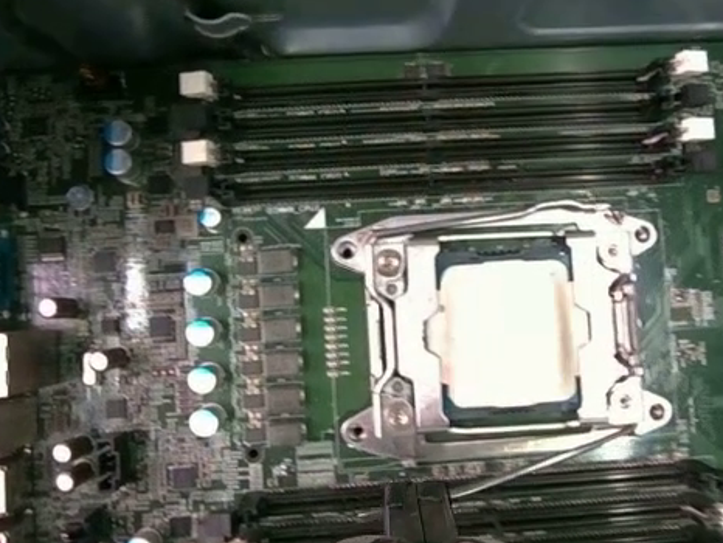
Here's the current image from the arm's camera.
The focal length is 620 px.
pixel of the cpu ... (505, 343)
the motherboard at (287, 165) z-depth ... 8 inches
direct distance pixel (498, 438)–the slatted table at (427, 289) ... Can't see any slatted table
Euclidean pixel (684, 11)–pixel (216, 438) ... 8 inches
